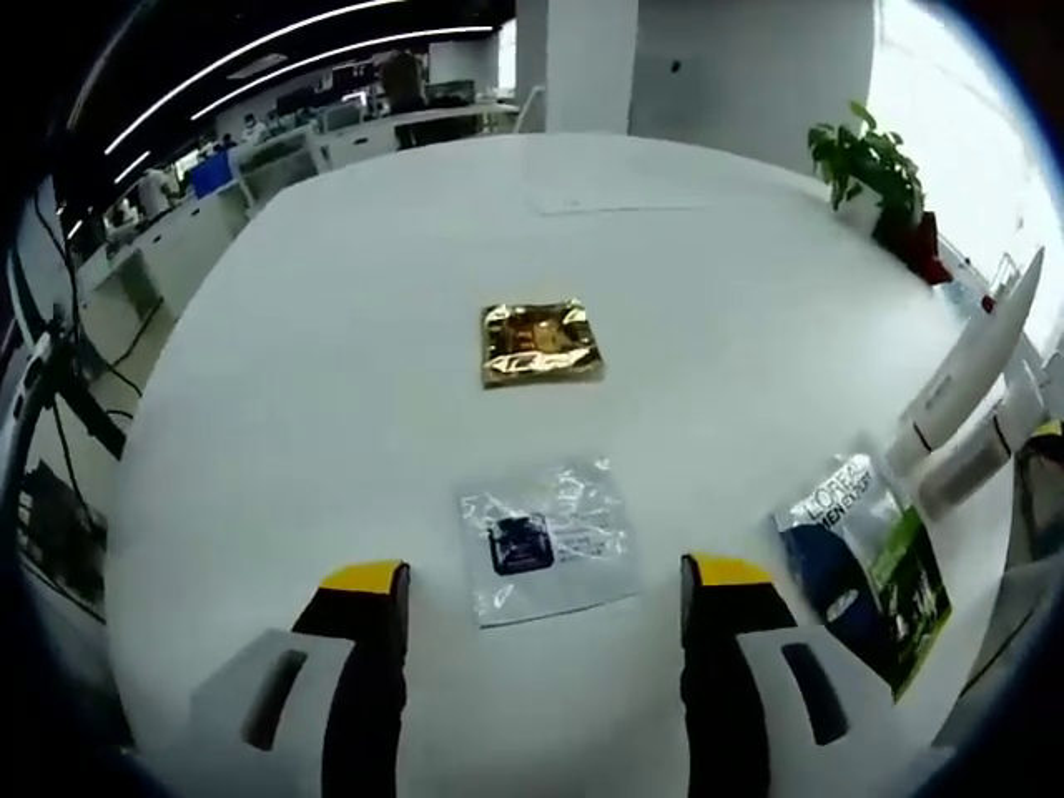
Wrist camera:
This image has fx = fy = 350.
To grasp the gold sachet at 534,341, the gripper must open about 64 mm.
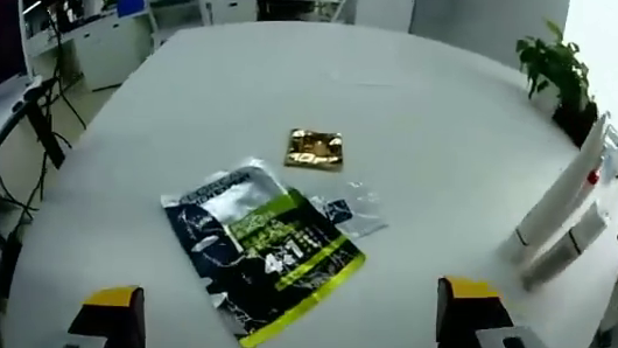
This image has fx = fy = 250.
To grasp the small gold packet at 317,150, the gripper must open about 63 mm.
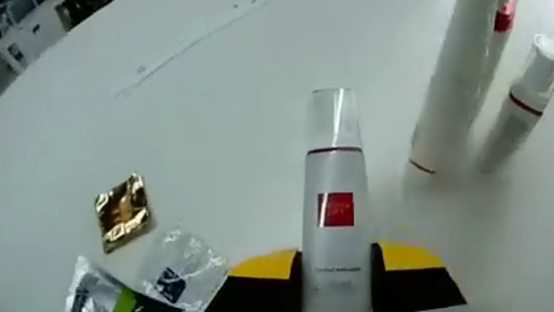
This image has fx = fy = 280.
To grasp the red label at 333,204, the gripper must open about 14 mm.
